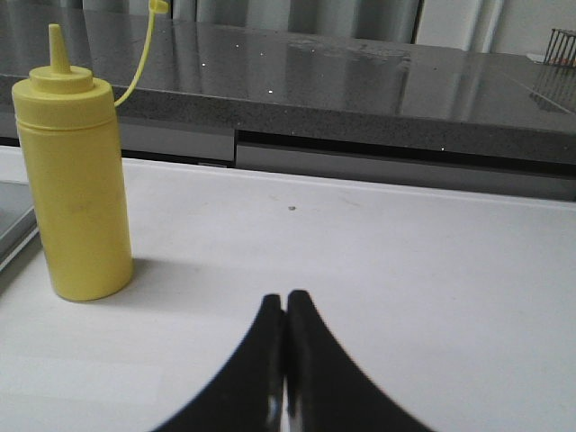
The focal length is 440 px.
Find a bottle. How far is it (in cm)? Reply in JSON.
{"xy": [67, 121], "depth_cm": 28.2}
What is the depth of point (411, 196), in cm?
56.5
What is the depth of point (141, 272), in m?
0.391
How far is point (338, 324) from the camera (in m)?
0.357
